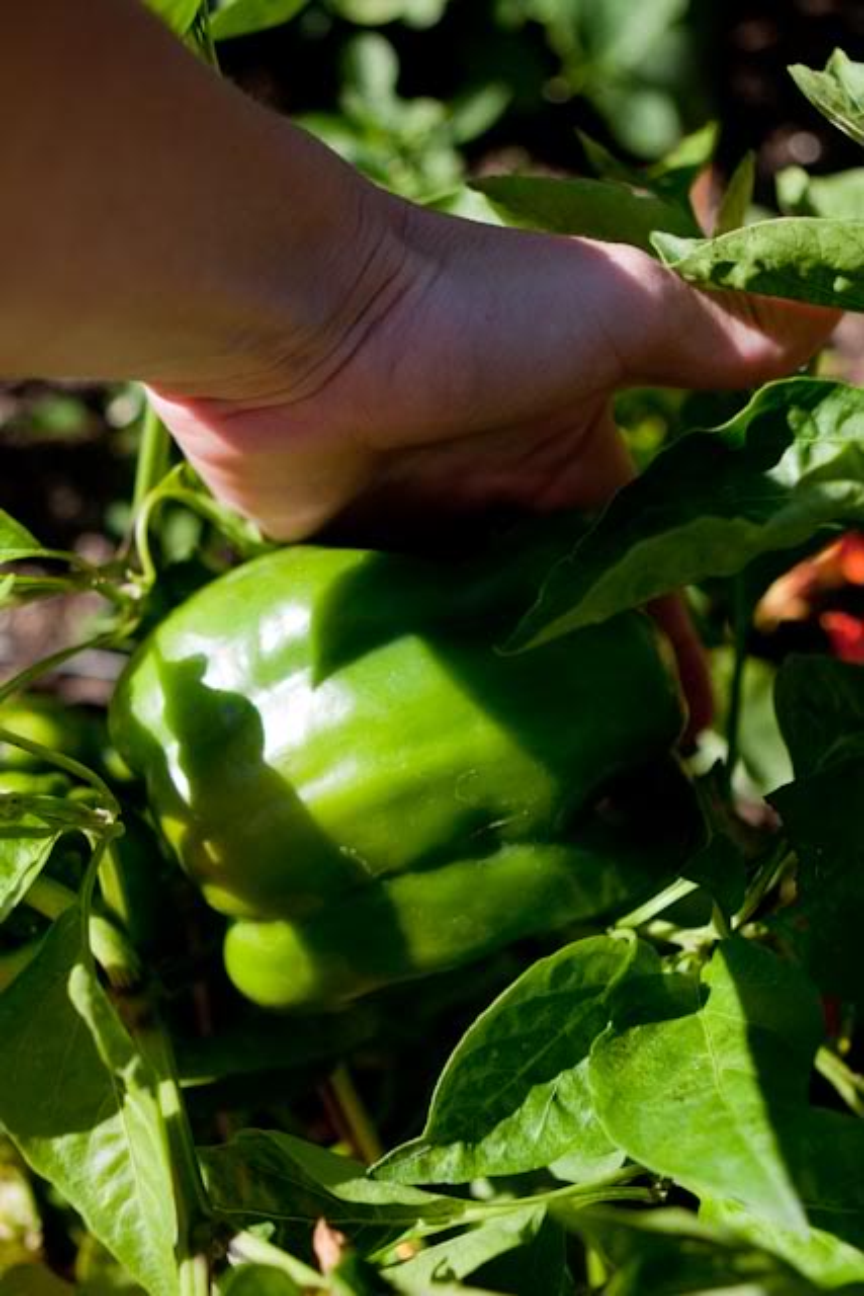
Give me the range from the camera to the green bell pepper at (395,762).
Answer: 42.7 centimeters
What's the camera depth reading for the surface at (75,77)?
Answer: 35.5 centimeters
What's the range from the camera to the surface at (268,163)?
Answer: 39.2 centimeters
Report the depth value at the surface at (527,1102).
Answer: 38.4 centimeters
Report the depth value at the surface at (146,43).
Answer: 36.6 centimeters
